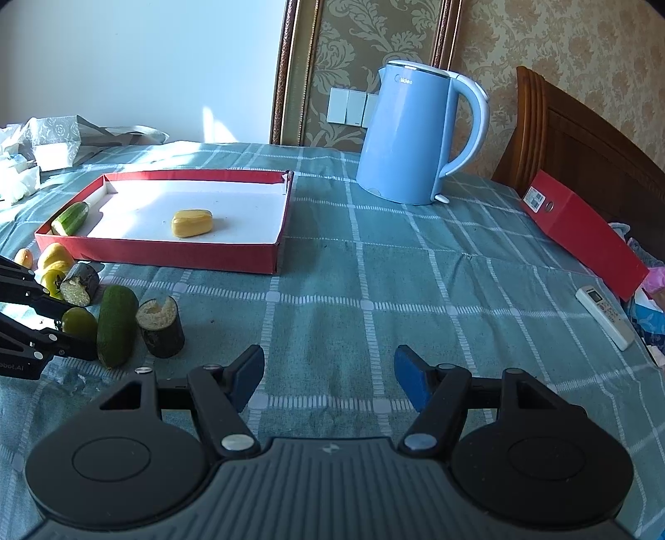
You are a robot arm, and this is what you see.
Input: Which one is deeper in the image, point <404, 401> or point <436, 58>?
Output: point <436, 58>
Input: Tell me the distance from the camera to point <483, 31>. [inches] Roughly is fine.
Output: 22 inches
Input: At what distance from the camera does point <243, 160> appear? [inches] Roughly is fine.
Output: 22 inches
Input: From point <436, 58>, how far is point <483, 31>? [inches] Roughly is fine.
Output: 8 inches
Input: Tell me the distance between point <243, 160> and point <404, 401>. [inches] Roughly is fine.
Output: 20 inches
Input: is point <149, 73> further away than 40 inches from cam
Output: no
Input: How much is the distance from point <149, 73> to point <309, 128>? [inches] Roughly is fine.
Output: 20 inches
Input: Has point <278, 108> got more than 40 inches of space between it and the camera?
Output: no
